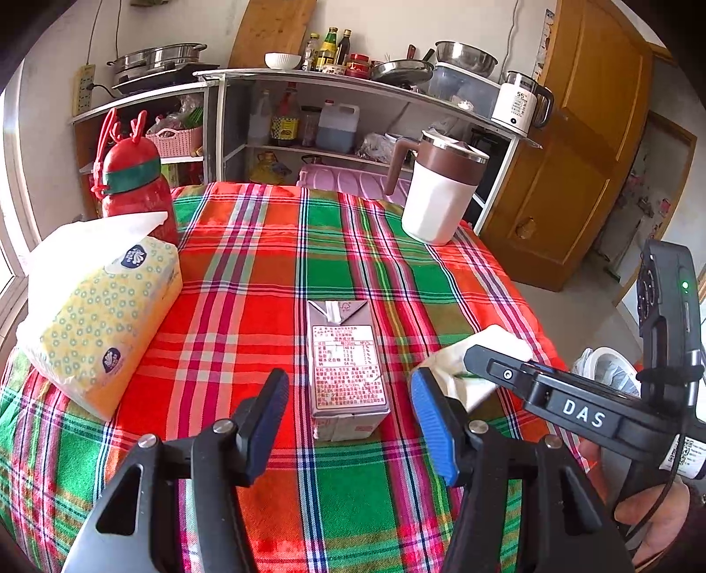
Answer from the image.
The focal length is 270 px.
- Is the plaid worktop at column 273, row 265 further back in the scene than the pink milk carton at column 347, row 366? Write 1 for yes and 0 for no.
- 1
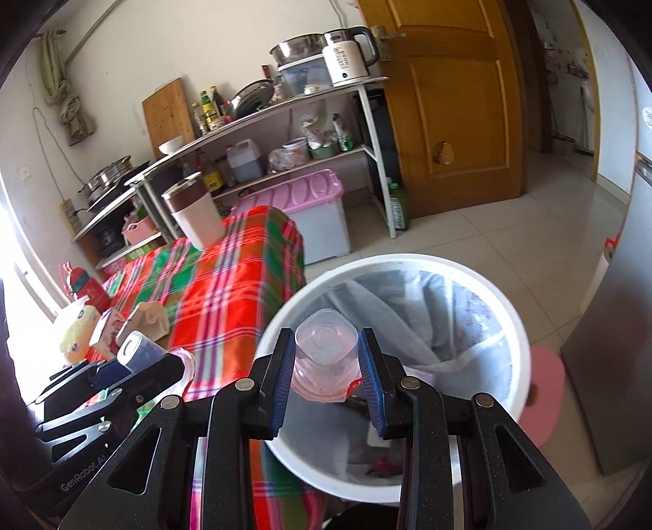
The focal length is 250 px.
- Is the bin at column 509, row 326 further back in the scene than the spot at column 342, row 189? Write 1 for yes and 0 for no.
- 0
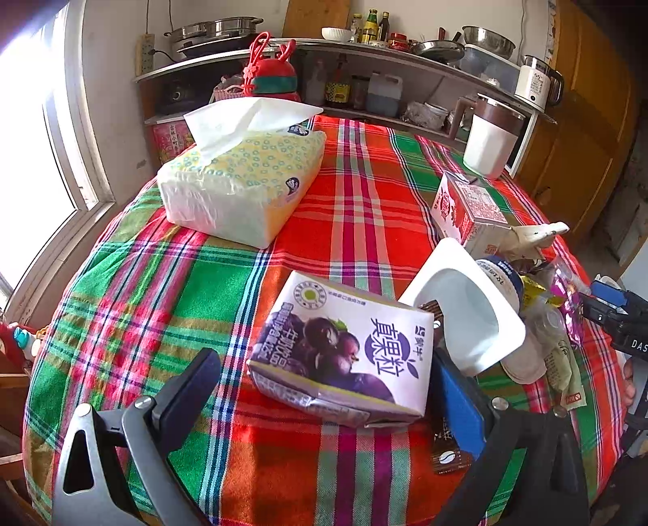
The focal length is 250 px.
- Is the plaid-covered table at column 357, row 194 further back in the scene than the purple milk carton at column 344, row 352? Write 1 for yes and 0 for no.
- 1
